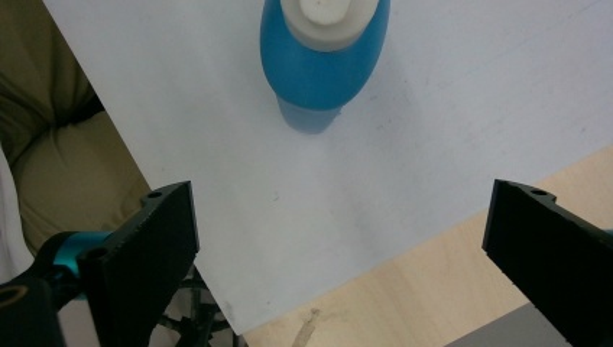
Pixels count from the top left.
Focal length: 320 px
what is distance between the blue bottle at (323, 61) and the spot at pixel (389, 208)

approximately 20.8 centimeters

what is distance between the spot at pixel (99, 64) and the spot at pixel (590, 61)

approximately 45.4 centimeters

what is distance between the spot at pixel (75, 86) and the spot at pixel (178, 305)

approximately 67.3 centimeters

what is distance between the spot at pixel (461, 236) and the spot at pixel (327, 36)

approximately 27.0 centimeters

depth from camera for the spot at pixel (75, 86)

approximately 45.4 centimeters

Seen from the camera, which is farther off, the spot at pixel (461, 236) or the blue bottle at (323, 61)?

the spot at pixel (461, 236)

